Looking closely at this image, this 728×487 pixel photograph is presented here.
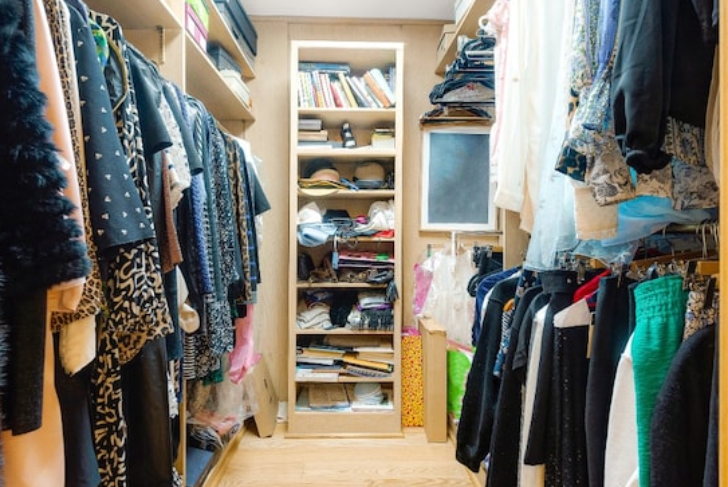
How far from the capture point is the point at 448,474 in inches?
73.8

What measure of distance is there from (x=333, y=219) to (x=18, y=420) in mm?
1804

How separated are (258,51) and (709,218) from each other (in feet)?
7.75

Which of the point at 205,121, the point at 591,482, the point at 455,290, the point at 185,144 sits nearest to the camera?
the point at 591,482

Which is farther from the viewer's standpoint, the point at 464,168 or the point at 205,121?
the point at 464,168

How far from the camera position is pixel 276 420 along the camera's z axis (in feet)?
7.75

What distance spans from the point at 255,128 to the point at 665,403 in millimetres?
2334

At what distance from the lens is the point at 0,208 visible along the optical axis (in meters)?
0.55

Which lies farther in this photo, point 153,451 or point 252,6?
point 252,6

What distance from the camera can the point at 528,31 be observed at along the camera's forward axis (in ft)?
3.64

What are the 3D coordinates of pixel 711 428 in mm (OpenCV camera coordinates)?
(463, 247, 585)

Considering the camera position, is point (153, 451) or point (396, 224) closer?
point (153, 451)

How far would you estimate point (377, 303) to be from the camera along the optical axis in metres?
2.25

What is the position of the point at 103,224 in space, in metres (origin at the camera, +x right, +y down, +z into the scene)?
(-0.42, -0.03, 0.69)

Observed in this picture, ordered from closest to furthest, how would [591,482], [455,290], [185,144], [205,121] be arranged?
[591,482] < [185,144] < [205,121] < [455,290]

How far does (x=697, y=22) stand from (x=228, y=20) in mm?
1909

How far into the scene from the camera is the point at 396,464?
1.95m

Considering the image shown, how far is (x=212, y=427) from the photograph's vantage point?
1.82 meters

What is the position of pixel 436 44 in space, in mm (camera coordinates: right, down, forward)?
(423, -1159, 2520)

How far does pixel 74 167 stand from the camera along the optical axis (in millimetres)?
641

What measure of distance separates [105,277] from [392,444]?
1.76 m

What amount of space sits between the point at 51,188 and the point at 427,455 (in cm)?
195

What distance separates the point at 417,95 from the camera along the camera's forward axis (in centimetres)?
253
